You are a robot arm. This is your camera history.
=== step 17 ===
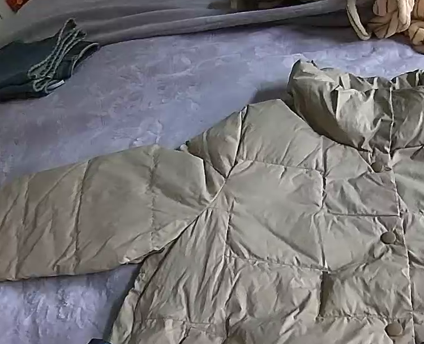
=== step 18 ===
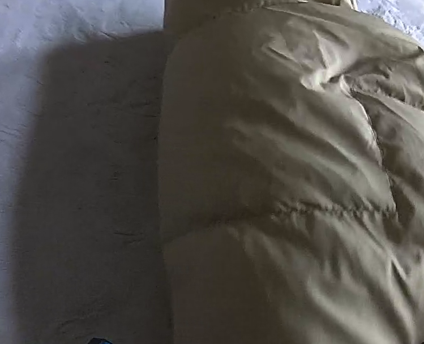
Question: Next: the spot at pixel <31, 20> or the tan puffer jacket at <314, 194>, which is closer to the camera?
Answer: The tan puffer jacket at <314, 194>.

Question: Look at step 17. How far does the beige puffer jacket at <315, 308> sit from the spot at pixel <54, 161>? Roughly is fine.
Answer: 42 centimetres.

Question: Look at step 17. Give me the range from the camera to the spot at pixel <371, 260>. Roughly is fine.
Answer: 29 centimetres.

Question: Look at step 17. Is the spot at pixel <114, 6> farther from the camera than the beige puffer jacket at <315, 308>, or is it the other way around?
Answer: The spot at pixel <114, 6>.

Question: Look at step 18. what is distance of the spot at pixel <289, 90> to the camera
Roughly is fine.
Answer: 12 centimetres.

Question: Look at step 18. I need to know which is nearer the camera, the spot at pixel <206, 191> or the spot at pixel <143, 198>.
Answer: The spot at pixel <206, 191>.

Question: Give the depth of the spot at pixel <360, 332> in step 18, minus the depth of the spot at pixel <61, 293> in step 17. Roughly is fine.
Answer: -28 centimetres.

